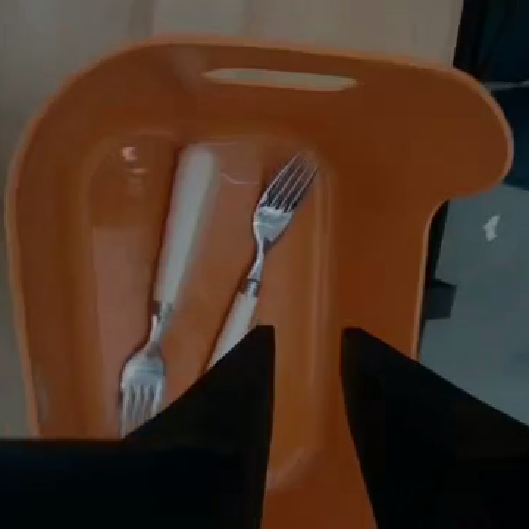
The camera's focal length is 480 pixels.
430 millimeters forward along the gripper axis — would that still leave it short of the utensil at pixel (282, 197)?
Nope

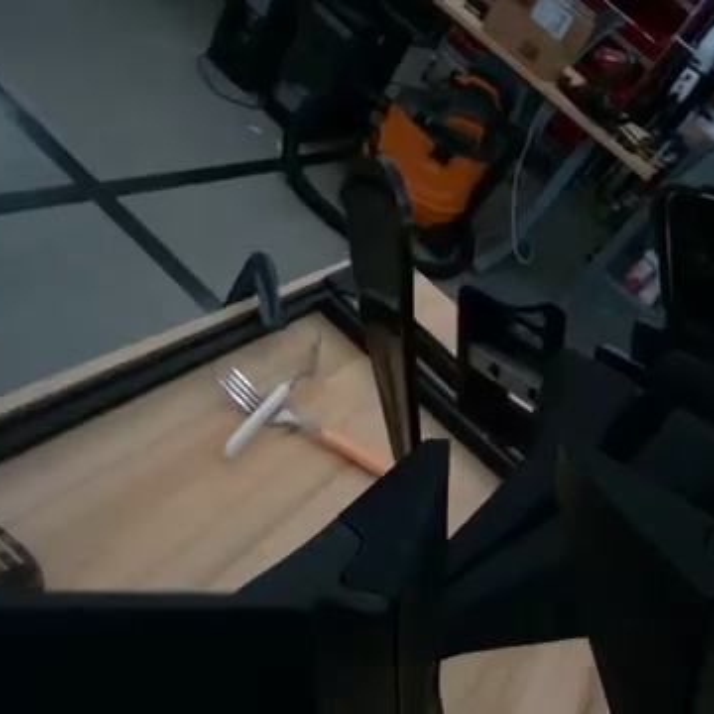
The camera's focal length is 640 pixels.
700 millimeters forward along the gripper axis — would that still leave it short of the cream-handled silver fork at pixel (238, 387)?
Nope

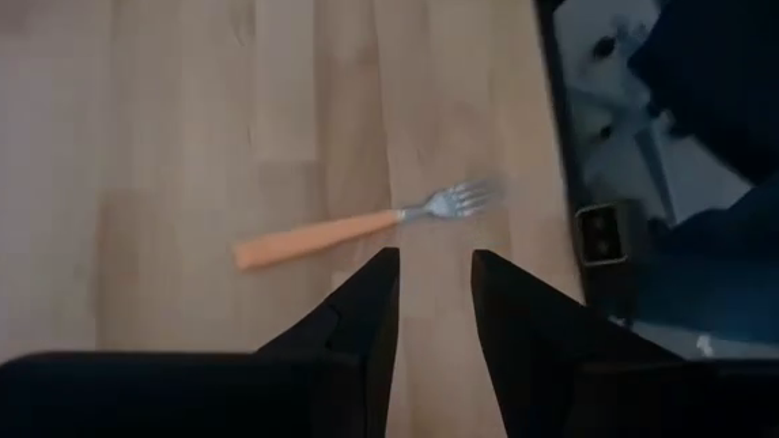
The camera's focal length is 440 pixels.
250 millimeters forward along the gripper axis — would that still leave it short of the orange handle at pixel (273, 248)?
Nope

